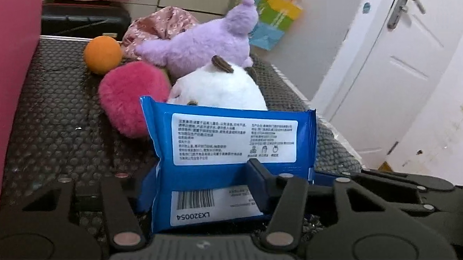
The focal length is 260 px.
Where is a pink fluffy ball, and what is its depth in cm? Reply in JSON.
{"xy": [132, 97], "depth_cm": 18.8}
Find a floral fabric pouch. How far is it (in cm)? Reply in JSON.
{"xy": [160, 25], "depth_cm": 27.2}
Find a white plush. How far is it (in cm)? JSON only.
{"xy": [219, 88], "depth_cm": 18.1}
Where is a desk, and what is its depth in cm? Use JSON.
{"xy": [59, 111], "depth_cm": 19.9}
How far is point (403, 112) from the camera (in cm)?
101.2
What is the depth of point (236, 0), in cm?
95.5
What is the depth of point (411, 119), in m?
1.096
